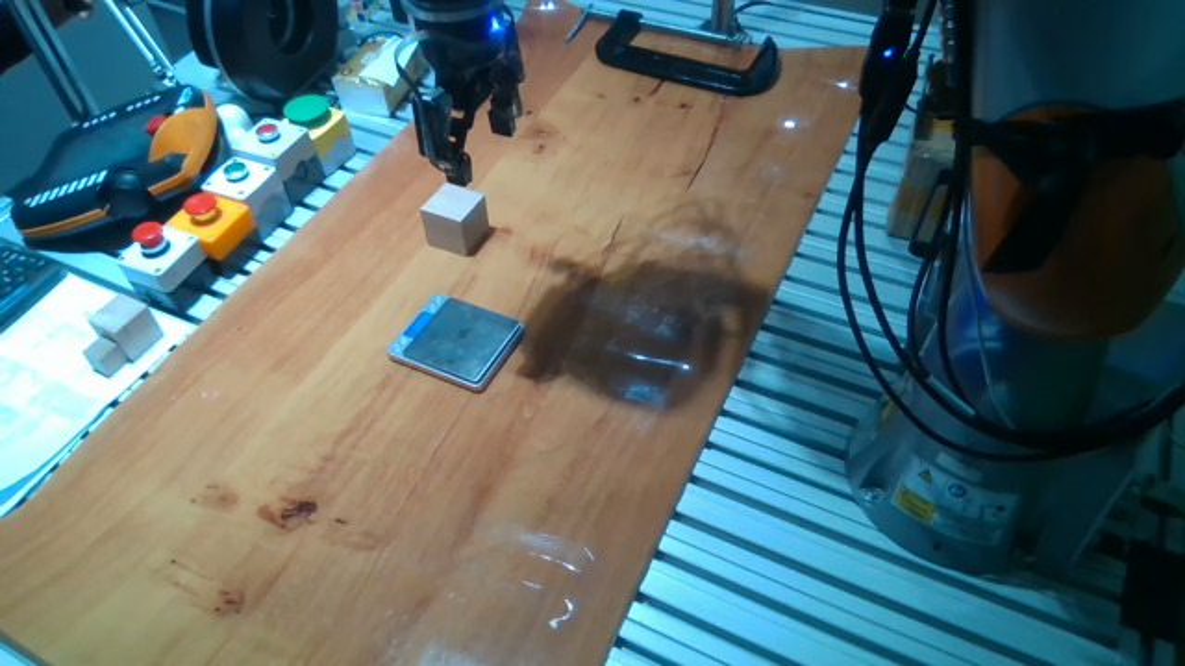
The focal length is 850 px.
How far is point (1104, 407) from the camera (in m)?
0.67
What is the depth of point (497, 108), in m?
0.85
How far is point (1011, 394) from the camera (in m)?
0.66
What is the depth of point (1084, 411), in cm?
65.9
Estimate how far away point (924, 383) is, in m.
0.70
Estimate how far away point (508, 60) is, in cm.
82.3
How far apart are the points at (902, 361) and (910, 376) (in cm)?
1.9
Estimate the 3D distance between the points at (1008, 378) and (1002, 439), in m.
0.05
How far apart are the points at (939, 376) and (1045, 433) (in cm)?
8.7
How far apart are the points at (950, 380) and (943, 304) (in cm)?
6.6
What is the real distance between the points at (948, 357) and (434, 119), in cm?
47.5
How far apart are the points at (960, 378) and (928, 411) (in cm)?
4.0
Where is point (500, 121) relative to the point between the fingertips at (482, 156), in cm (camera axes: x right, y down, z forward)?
1.7, -3.9, 1.5
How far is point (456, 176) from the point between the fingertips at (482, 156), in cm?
5.7
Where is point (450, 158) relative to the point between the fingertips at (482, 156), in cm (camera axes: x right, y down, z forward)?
-2.0, 1.5, -6.5
